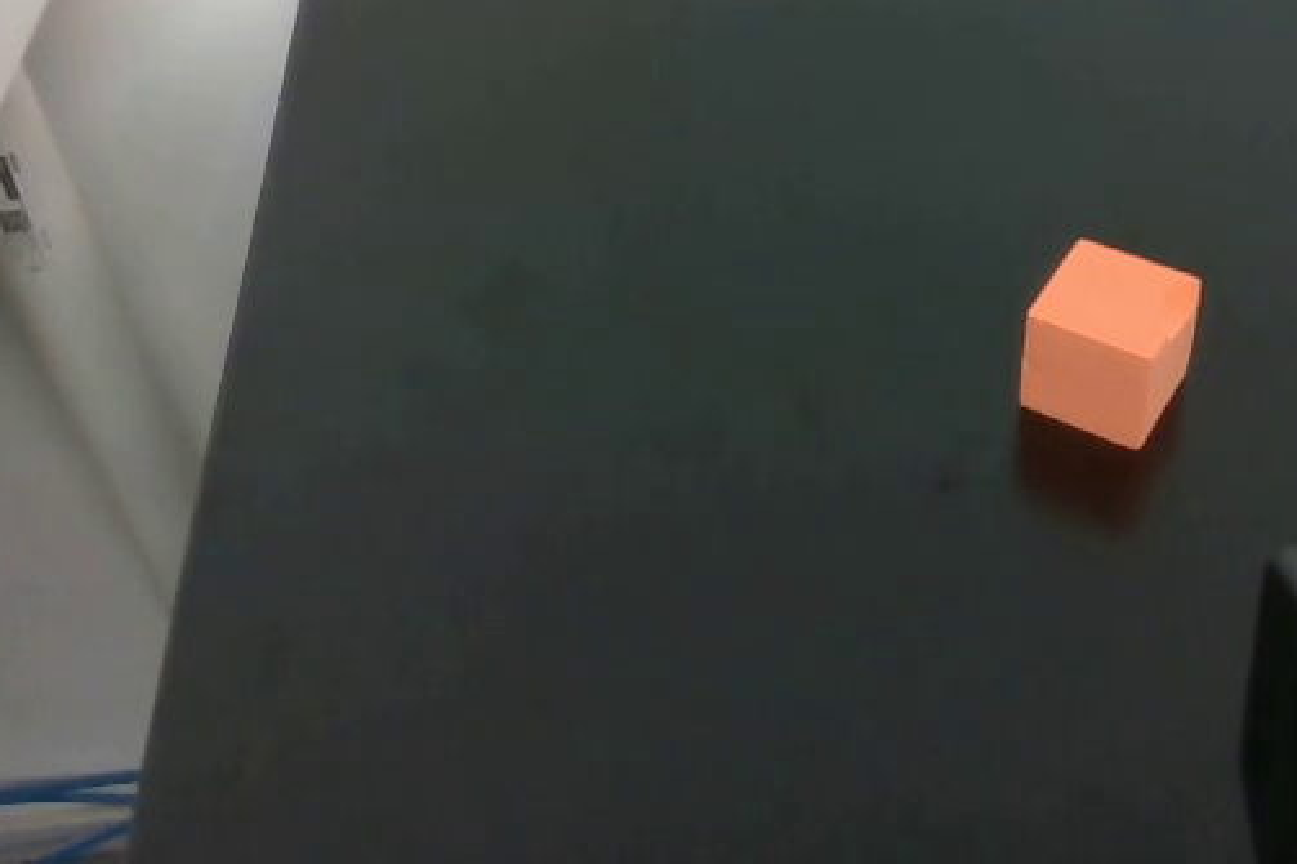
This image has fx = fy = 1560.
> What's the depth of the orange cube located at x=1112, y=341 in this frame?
around 418 mm
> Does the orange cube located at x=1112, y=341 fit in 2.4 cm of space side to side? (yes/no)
no
